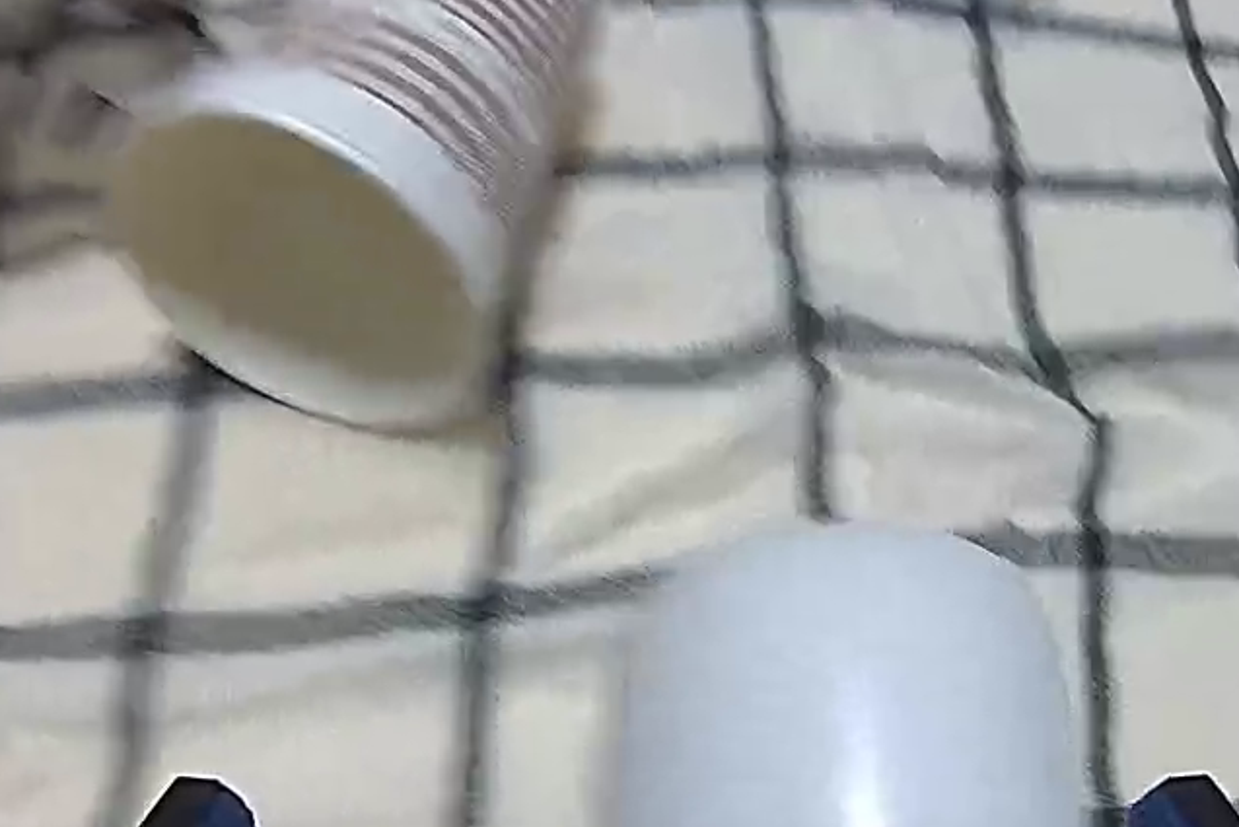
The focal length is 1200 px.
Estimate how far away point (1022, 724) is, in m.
0.14
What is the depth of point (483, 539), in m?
0.21
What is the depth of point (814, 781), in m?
0.13
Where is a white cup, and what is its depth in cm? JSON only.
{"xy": [850, 750], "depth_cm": 13.4}
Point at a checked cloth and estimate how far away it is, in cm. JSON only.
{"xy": [1206, 277], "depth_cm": 24.9}
